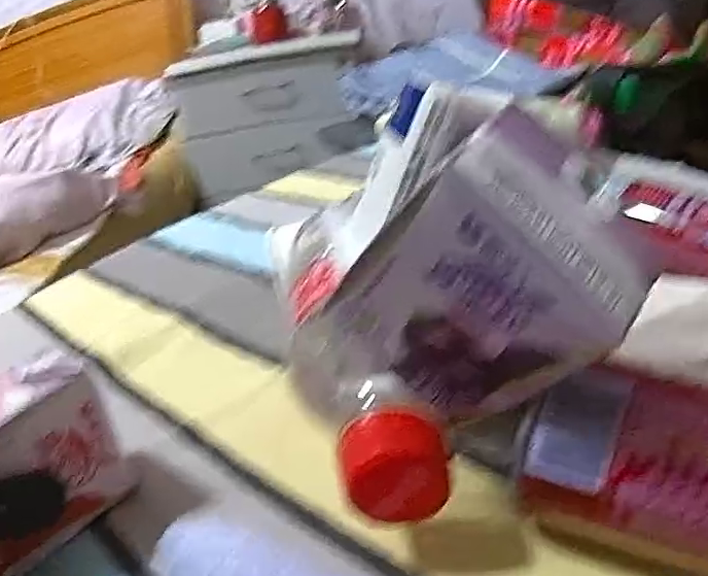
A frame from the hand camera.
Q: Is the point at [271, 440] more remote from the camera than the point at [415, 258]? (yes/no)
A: yes
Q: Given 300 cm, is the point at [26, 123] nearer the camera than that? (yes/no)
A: yes
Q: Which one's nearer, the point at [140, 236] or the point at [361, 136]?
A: the point at [361, 136]
